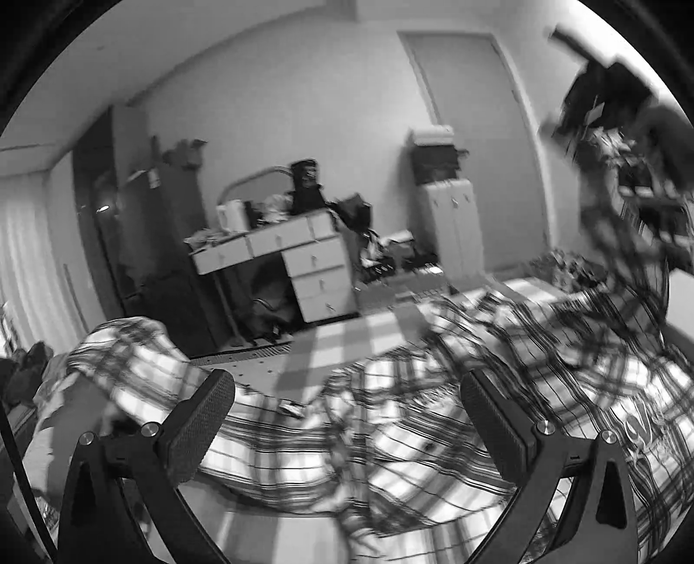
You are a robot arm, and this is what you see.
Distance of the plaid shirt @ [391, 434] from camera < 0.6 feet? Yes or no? no
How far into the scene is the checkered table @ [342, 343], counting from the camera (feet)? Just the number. 1.7
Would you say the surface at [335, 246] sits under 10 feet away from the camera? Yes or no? yes
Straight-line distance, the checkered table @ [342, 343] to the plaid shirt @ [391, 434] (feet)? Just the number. 0.9
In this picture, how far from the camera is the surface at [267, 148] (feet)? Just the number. 5.4
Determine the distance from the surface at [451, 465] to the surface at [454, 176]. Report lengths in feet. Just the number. 4.9
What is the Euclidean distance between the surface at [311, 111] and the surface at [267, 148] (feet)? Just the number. 1.3
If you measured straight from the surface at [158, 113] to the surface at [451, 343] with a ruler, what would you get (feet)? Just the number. 8.8
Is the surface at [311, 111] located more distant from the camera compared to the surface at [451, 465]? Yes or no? yes
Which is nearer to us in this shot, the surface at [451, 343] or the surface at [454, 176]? surface at [451, 343]
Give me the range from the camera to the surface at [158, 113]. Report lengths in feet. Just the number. 4.9
